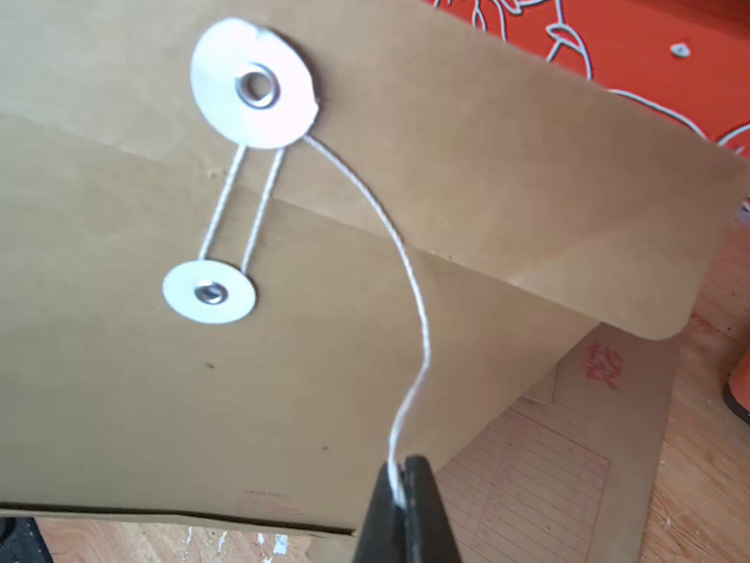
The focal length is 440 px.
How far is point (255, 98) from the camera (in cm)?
8.5
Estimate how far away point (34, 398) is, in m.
0.149
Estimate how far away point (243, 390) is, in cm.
14.7
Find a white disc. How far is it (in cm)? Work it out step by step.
Pixel: (206, 289)
Edge pixels: (162, 291), (255, 291)
Apparent size = 255 - 162 = 93 px
True size ≈ 2.4 cm
Distance from the camera = focal length × true size / apparent size = 440 × 2.4 / 93 = 11.4 cm
